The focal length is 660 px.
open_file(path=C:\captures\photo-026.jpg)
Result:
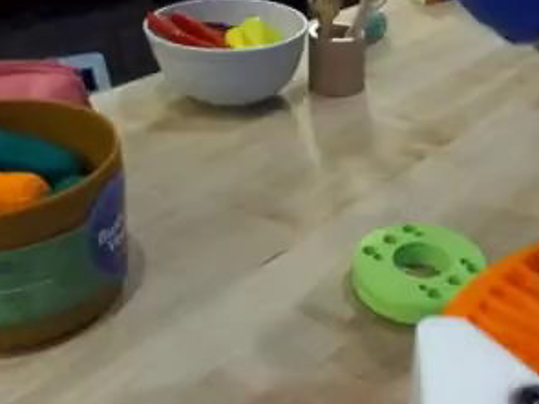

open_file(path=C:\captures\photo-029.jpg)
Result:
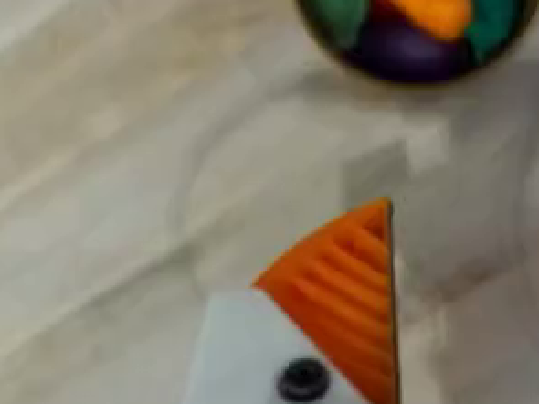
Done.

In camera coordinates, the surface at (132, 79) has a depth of 0.51 m.
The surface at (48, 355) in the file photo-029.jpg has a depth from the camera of 0.52 m.
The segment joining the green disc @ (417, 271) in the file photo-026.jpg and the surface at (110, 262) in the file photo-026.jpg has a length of 0.19 m.
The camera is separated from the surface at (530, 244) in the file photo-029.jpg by 0.43 m.
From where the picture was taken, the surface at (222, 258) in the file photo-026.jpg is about 0.47 m away.
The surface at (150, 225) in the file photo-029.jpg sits 0.50 m from the camera.
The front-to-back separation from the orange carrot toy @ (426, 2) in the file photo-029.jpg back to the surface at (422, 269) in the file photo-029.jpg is 0.06 m.
